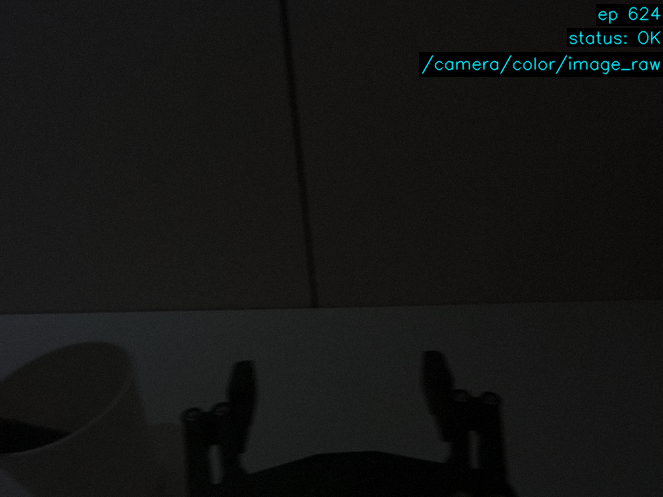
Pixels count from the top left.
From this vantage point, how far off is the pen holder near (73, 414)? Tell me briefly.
It's roughly 29.0 centimeters from the lens.
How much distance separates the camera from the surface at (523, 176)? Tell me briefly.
Somewhere near 39.4 centimeters.
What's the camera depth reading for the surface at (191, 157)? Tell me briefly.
40.5 centimeters from the camera.
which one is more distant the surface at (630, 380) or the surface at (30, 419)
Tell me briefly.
The surface at (630, 380) is farther.
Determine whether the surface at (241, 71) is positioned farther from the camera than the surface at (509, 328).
No
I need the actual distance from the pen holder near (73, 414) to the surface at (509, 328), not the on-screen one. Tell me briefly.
roughly 40.9 centimeters
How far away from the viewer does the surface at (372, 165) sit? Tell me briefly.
I'd say 39.9 centimeters.
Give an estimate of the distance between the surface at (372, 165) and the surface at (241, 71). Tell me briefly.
It comes to 14.7 centimeters.
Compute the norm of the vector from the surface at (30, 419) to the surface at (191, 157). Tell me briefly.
Roughly 25.3 centimeters.
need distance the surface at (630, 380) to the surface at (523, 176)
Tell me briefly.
Best guess: 21.4 centimeters.
